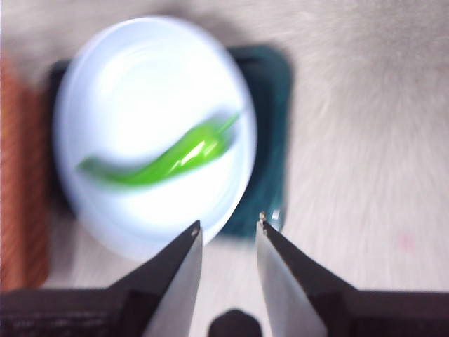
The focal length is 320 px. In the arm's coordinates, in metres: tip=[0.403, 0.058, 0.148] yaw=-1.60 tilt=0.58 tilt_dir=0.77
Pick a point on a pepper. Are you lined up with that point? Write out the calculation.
Pepper: at (206, 142)
Where the gripper would land: (303, 210)
Offset right in the picture ≈ -0.061 m
Offset up in the picture ≈ 0.050 m
Picture right, in the arm's axes = (cos(yaw), sin(yaw)) = (cos(-1.60), sin(-1.60)) = (-0.029, -1.000)
Picture up, in the arm's axes = (-sin(yaw), cos(yaw)) = (1.000, -0.029)
Move = offset right × picture right + offset up × picture up = -0.061 × (-0.029, -1.000) + 0.050 × (1.000, -0.029) = (0.052, 0.060) m
New position = tip + move = (0.403, 0.058) + (0.052, 0.060) = (0.455, 0.118) m
Length of the move = √(0.052² + 0.060²) = 0.079 m
Lined up (within 0.02 m)? 0.079 ≥ 0.02, so no
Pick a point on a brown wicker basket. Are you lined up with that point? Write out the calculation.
Brown wicker basket: at (24, 203)
Where the gripper would land: (303, 210)
Offset right in the picture ≈ -0.261 m
Offset up in the picture ≈ -0.005 m (as if seen from straight overhead; perspective puts the point's pixel above the landing spot)
Picture right, in the arm's axes = (cos(yaw), sin(yaw)) = (cos(-1.60), sin(-1.60)) = (-0.029, -1.000)
Picture up, in the arm's axes = (-sin(yaw), cos(yaw)) = (1.000, -0.029)
Move = offset right × picture right + offset up × picture up = -0.261 × (-0.029, -1.000) + (-0.005) × (1.000, -0.029) = (0.003, 0.261) m
New position = tip + move = (0.403, 0.058) + (0.003, 0.261) = (0.406, 0.319) m
Length of the move = √(0.003² + 0.261²) = 0.261 m
Lined up (within 0.02 m)? 0.261 ≥ 0.02, so no
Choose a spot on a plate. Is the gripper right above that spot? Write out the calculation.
Plate: at (151, 76)
Where the gripper would land: (303, 210)
Offset right in the picture ≈ -0.126 m
Offset up in the picture ≈ 0.110 m
Picture right, in the arm's axes = (cos(yaw), sin(yaw)) = (cos(-1.60), sin(-1.60)) = (-0.029, -1.000)
Picture up, in the arm's axes = (-sin(yaw), cos(yaw)) = (1.000, -0.029)
Move = offset right × picture right + offset up × picture up = -0.126 × (-0.029, -1.000) + 0.110 × (1.000, -0.029) = (0.114, 0.123) m
New position = tip + move = (0.403, 0.058) + (0.114, 0.123) = (0.517, 0.181) m
Length of the move = √(0.114² + 0.123²) = 0.168 m
Lined up (within 0.02 m)? 0.168 ≥ 0.02, so no
